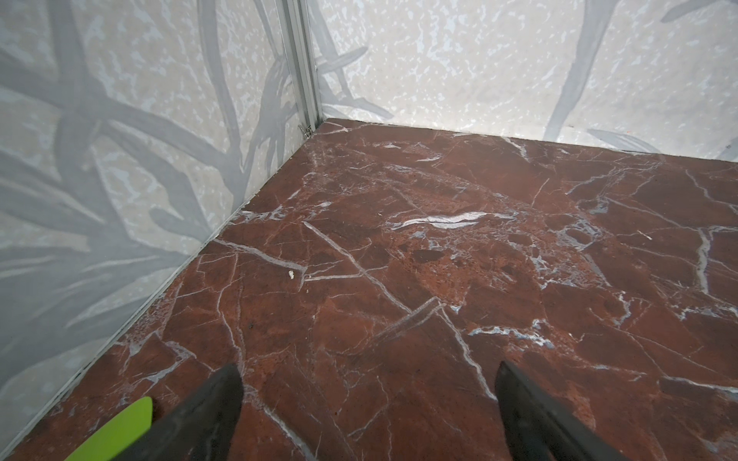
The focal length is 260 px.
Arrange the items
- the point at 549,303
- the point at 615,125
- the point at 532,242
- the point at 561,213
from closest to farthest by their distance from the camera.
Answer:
1. the point at 549,303
2. the point at 532,242
3. the point at 561,213
4. the point at 615,125

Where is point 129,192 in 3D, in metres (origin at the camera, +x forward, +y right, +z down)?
(0.243, -0.224, -0.033)

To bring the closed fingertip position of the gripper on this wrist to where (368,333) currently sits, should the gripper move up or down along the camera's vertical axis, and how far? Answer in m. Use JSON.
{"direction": "down", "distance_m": 0.020}

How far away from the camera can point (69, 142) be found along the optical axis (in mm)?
200

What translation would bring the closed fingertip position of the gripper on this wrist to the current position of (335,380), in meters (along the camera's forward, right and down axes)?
(0.075, -0.020, 0.042)

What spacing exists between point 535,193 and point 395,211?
158 millimetres

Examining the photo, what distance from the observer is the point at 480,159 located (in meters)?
0.337

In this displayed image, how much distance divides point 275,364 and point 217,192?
0.242 meters

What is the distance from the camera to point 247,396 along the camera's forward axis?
0.542 feet

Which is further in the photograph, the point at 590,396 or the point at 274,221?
the point at 274,221

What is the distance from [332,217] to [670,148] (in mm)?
467

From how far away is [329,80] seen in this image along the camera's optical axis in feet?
1.448

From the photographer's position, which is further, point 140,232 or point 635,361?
point 140,232

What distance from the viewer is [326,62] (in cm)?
42.3

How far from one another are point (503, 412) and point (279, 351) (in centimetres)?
14.6

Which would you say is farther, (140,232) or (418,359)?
(140,232)

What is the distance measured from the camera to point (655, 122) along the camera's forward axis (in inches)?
13.47

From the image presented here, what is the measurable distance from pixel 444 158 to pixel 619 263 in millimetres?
203

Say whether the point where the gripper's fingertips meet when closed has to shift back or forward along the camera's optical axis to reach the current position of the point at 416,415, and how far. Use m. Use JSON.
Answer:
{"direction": "forward", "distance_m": 0.060}

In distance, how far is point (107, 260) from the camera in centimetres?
23.6

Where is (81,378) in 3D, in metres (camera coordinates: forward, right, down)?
(0.176, -0.195, 0.095)

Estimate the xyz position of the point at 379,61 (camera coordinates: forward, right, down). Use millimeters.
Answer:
(400, 19, -242)

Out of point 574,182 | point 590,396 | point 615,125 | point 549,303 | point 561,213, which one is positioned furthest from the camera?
point 615,125

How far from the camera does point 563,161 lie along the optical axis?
1.072ft

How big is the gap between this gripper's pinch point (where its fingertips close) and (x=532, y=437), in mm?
53

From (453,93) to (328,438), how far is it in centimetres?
42.4

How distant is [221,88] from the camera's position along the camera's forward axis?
314mm
